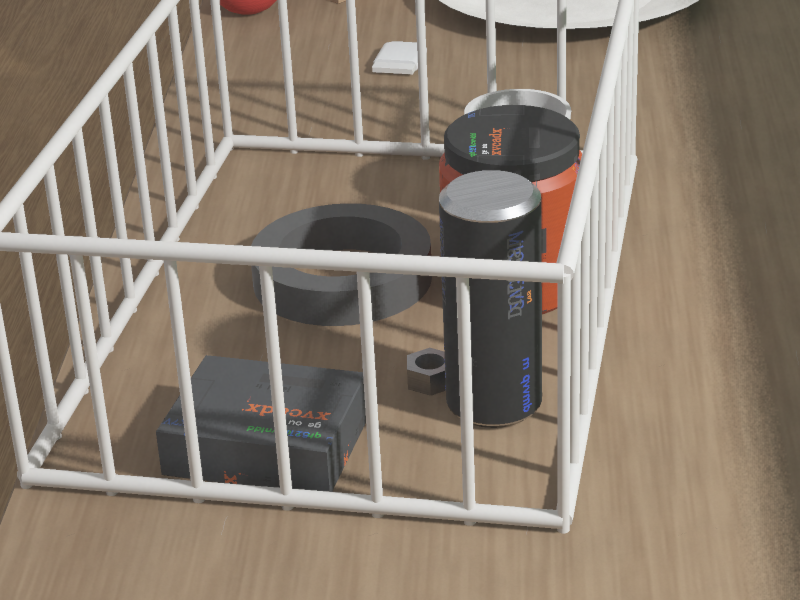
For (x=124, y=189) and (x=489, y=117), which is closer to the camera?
(x=489, y=117)

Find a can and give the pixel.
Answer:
(497, 307)

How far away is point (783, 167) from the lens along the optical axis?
4.128 feet

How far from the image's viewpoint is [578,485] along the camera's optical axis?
94.7cm

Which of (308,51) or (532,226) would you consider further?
(308,51)

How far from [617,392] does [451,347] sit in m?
0.105

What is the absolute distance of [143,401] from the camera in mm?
1044

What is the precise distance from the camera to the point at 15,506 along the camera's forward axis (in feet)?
3.164

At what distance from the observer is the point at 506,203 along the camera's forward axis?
0.944 m

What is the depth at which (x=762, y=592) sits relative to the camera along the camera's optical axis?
2.886 ft

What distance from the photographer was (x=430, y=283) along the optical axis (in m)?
1.142

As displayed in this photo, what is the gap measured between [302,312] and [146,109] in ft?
6.141

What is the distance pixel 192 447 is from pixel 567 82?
1.841ft

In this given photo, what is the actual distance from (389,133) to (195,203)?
0.171 m

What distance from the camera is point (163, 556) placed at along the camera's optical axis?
923 millimetres

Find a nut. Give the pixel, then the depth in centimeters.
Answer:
(426, 371), 103.3 centimeters

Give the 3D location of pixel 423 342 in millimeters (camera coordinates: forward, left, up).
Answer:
(1085, -14, -25)

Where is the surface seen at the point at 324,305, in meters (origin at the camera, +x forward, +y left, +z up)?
(1.099, 0.045, -0.003)

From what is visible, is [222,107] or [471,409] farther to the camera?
[222,107]
